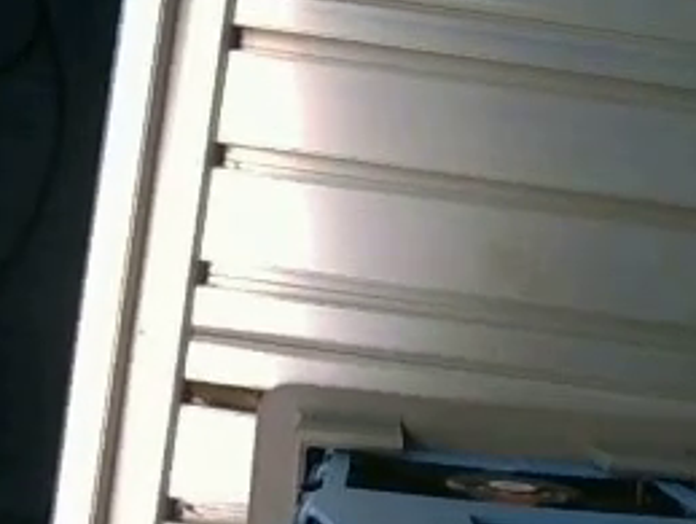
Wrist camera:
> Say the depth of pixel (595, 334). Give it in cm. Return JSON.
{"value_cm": 35.2}
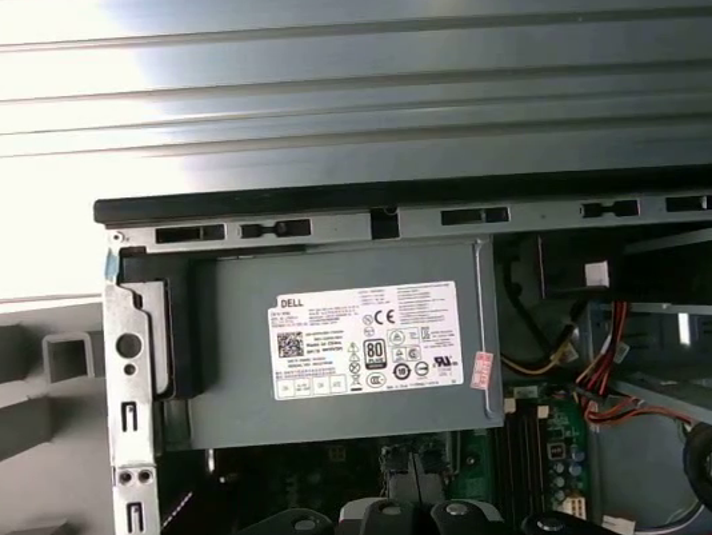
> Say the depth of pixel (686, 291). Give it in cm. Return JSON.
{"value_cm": 26.0}
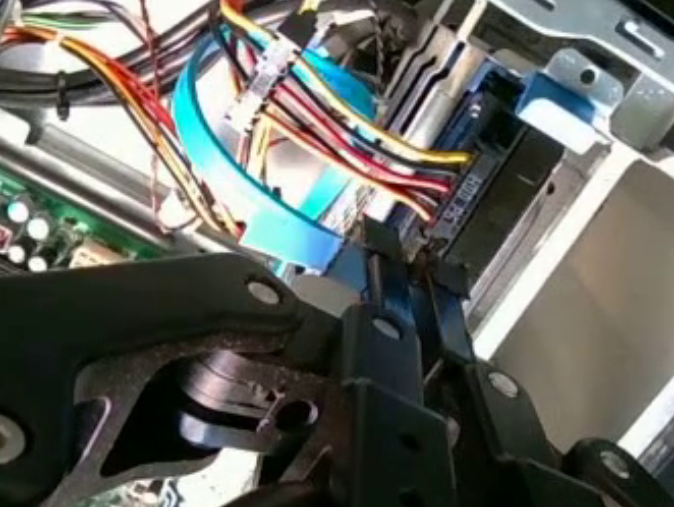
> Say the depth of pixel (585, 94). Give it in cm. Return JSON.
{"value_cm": 17.2}
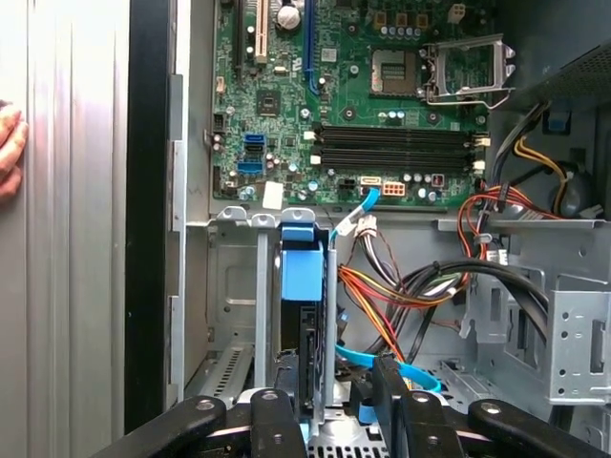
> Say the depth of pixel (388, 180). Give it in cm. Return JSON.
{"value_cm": 33.2}
